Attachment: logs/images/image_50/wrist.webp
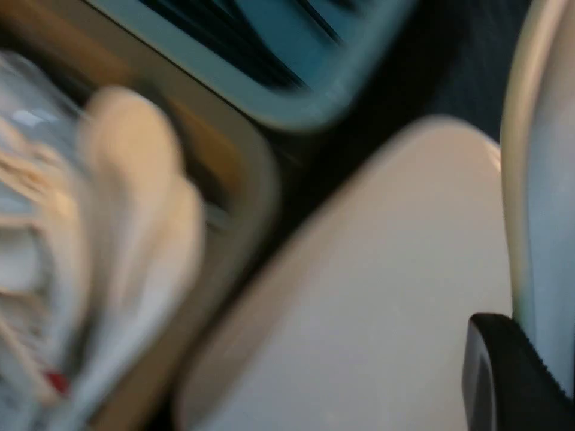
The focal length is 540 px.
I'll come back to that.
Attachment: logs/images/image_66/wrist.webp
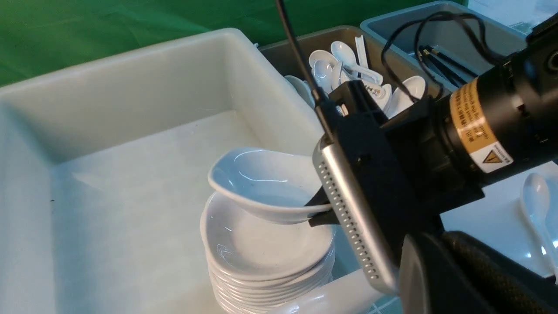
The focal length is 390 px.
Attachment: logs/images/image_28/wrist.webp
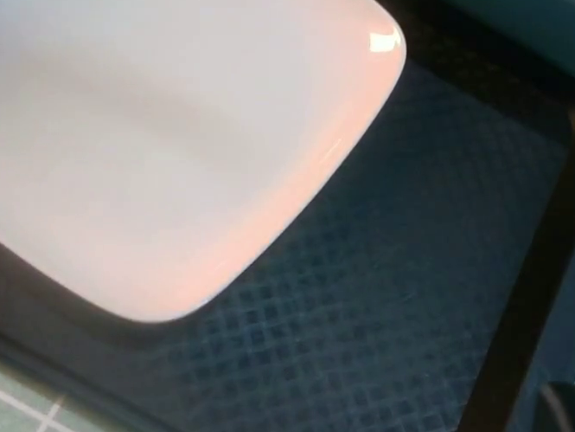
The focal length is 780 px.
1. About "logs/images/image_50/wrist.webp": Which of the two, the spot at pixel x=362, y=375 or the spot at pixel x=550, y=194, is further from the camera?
The spot at pixel x=362, y=375.
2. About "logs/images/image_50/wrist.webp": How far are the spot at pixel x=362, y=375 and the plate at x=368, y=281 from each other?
4.7 centimetres.
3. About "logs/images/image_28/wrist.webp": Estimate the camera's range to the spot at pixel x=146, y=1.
44.7 centimetres.
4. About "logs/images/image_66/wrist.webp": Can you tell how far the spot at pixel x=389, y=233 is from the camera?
19.8 centimetres.
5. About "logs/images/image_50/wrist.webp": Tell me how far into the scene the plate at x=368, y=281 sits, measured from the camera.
27.4 centimetres.
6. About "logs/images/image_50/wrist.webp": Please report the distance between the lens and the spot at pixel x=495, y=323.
10.7 centimetres.
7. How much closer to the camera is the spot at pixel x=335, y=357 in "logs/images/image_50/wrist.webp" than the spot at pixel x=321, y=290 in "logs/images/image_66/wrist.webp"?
5.7 centimetres.
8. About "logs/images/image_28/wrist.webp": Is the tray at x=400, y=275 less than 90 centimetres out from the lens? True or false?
True.
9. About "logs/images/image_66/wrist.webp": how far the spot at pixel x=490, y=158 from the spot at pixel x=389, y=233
6.6 centimetres.
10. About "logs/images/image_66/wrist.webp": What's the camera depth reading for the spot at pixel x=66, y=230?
57.8 centimetres.
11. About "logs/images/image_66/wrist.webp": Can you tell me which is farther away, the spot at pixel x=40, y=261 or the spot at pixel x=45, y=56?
The spot at pixel x=45, y=56.
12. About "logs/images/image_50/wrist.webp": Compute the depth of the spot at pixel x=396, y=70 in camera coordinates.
29.2 centimetres.
